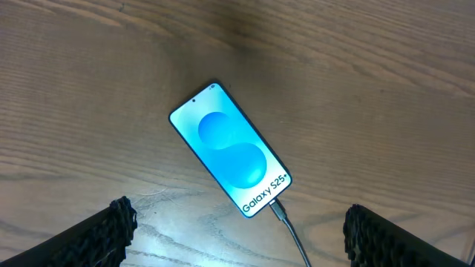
distance gripper fingertips→the phone near (211, 123)? A rough figure will do.
around 197 millimetres
